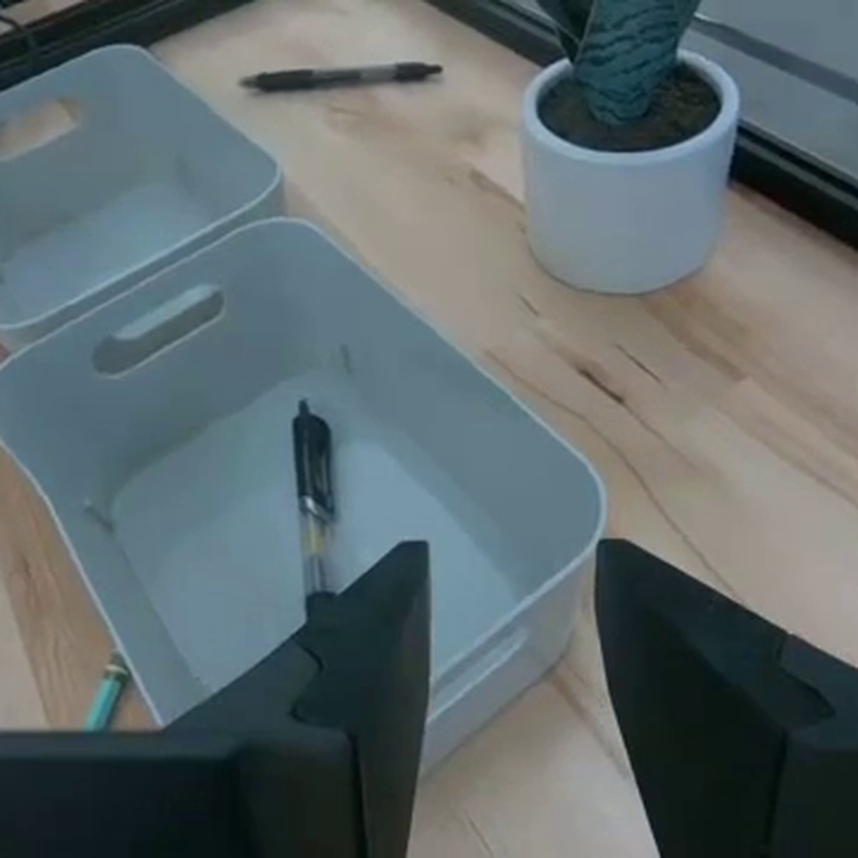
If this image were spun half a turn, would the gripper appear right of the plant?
yes
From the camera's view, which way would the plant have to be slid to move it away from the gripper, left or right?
right
